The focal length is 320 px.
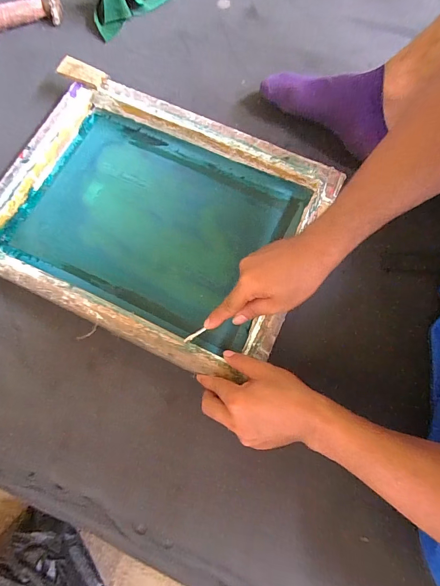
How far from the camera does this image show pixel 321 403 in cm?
33.8

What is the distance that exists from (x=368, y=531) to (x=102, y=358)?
0.40m

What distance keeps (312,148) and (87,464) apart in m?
0.58

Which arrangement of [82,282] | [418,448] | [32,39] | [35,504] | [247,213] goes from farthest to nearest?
[32,39]
[247,213]
[82,282]
[35,504]
[418,448]

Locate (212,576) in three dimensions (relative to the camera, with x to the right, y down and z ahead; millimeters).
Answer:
(-10, 332, 365)

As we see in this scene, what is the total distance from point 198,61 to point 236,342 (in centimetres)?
49.9

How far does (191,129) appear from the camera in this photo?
1.659ft

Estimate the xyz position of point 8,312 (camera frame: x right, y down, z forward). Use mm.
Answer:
(-302, 28, 443)

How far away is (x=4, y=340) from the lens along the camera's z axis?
0.43 m

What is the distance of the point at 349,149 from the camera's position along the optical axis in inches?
20.67

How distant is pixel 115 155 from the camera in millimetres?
522

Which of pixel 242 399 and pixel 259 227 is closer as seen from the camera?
pixel 242 399

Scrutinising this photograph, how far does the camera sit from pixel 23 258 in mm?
462

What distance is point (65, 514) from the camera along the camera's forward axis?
1.212ft

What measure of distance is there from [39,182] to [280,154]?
38.0 cm

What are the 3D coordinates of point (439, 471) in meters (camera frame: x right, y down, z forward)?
(0.187, 0.153, 0.277)

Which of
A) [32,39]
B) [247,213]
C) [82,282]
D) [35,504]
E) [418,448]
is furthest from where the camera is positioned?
[32,39]

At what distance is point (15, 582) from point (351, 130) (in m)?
0.71

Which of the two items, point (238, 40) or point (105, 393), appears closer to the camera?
point (105, 393)

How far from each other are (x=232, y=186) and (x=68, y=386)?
38.3 cm

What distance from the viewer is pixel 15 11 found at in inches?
21.50

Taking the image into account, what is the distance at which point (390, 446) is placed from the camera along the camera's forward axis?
29.9cm
